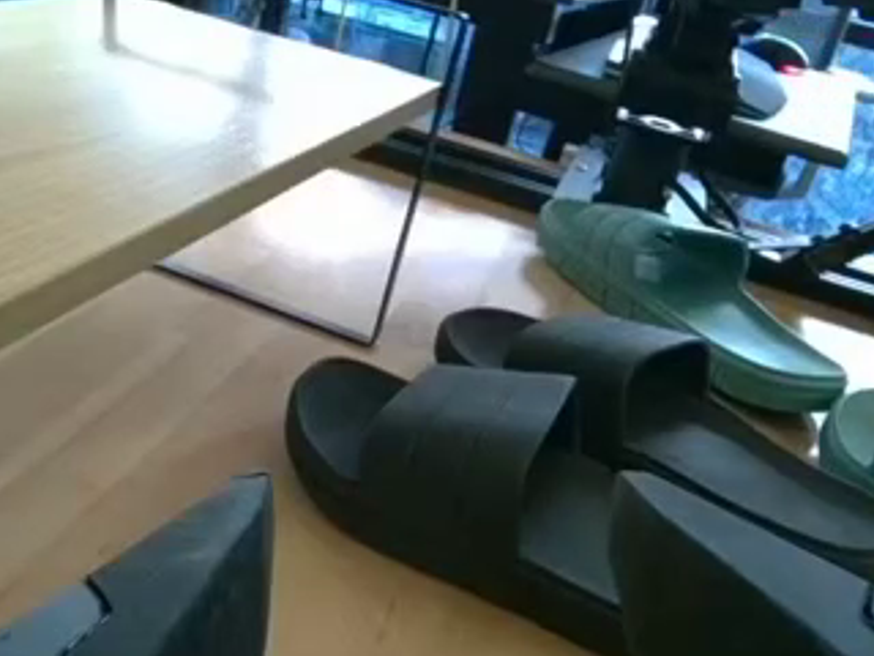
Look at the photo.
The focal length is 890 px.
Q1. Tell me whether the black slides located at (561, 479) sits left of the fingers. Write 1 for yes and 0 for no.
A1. 0

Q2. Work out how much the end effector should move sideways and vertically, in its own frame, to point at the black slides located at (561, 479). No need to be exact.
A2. 8cm right, then 12cm down.

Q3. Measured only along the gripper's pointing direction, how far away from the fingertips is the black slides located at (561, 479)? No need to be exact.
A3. 25cm.

